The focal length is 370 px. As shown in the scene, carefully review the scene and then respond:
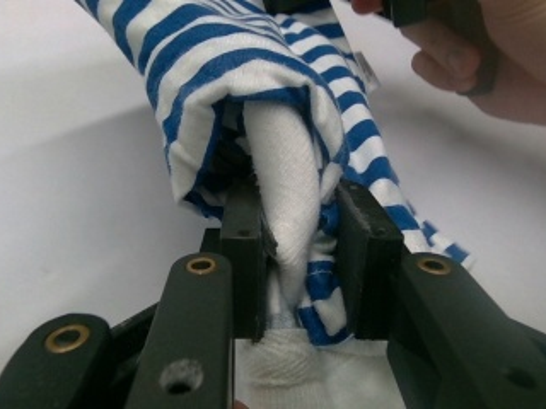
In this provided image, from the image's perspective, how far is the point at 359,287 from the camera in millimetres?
82

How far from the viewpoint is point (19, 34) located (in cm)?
25.1

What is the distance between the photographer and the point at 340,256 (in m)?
0.095

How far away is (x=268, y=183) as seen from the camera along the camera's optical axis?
9.2cm

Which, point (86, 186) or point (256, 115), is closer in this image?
point (256, 115)

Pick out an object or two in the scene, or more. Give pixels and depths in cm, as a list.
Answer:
- folded cloth (292, 183): 9.1 cm

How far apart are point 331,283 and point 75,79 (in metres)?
0.215

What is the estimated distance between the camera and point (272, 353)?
85 mm

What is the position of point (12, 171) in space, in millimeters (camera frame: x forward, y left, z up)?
(169, 123, 16)

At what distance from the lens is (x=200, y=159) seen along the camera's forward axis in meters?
0.095

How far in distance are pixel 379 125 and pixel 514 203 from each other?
9.5cm

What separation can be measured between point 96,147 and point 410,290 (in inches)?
6.82

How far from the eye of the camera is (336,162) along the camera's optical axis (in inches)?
3.99

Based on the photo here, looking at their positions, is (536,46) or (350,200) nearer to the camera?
(350,200)

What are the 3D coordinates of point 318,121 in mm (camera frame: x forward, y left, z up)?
(94, -11, 21)

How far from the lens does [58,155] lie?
0.180 m

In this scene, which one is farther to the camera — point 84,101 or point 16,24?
point 16,24

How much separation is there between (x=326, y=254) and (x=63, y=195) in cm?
13.0
